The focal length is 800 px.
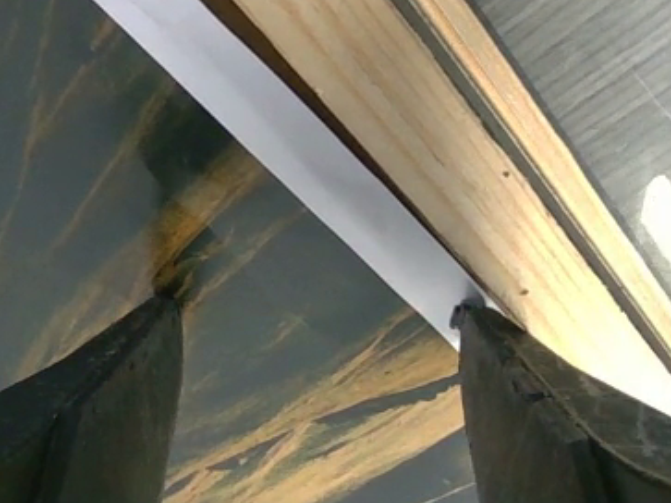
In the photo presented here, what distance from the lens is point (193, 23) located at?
0.11 m

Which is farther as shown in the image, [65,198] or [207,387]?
[207,387]

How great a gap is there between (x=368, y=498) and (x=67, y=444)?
122 millimetres

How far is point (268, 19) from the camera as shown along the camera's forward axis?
10.9cm

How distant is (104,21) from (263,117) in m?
0.03

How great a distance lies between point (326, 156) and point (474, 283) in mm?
38

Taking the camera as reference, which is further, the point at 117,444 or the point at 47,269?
the point at 47,269

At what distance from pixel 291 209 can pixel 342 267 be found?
1.6 centimetres

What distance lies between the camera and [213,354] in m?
0.16

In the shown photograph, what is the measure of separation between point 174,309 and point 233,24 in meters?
0.06

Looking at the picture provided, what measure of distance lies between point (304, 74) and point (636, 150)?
5.4 cm

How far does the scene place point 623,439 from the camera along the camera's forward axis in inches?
3.29

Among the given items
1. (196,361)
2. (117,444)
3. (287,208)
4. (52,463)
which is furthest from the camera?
(196,361)

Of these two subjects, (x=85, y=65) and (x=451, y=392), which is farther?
(x=451, y=392)

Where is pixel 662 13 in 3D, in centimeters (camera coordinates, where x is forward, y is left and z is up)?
(11.0, -4.6, 3.3)

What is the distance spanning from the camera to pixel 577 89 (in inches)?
4.64

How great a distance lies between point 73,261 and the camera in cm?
14.2

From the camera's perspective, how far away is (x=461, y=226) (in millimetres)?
134

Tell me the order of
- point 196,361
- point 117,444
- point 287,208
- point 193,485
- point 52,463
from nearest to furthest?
point 52,463 < point 117,444 < point 287,208 < point 196,361 < point 193,485

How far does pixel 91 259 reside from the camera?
0.465ft

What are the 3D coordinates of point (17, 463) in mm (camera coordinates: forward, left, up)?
(75, 30, -20)

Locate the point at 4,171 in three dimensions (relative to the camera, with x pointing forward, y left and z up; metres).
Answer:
(0.128, 0.054, 0.013)

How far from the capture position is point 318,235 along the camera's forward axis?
0.447 ft
